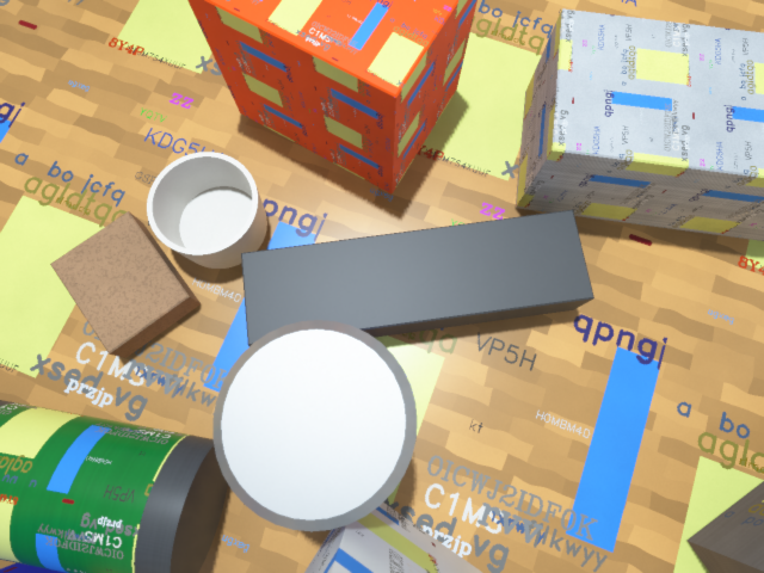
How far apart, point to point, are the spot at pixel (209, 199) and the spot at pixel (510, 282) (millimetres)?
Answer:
182 millimetres
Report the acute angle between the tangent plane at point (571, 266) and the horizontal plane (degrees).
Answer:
0°
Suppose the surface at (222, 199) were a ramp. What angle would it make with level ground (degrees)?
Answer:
0°
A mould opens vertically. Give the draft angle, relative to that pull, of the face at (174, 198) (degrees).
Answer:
4°
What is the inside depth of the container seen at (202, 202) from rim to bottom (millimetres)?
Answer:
33 millimetres
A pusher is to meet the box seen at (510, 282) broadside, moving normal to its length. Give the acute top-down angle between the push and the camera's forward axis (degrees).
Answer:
8°
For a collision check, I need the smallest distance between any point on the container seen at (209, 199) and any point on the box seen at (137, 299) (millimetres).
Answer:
8 millimetres
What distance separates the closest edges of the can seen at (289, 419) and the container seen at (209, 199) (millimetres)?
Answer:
71 millimetres
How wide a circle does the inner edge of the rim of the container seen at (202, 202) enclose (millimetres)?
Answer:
53 millimetres
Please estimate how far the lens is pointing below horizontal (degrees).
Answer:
76°
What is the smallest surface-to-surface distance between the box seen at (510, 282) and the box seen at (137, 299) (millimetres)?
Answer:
32 millimetres
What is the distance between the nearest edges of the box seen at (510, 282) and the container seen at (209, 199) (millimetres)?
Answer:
5 millimetres
